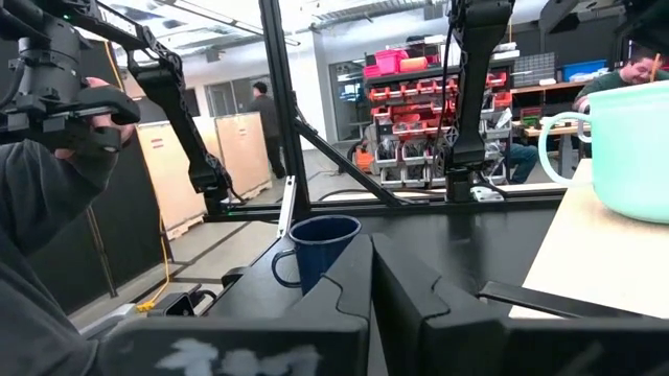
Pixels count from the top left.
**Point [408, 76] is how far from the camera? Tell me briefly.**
6.6 ft.

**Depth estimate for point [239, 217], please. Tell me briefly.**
2.8 ft from the camera.

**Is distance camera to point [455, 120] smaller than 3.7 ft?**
yes

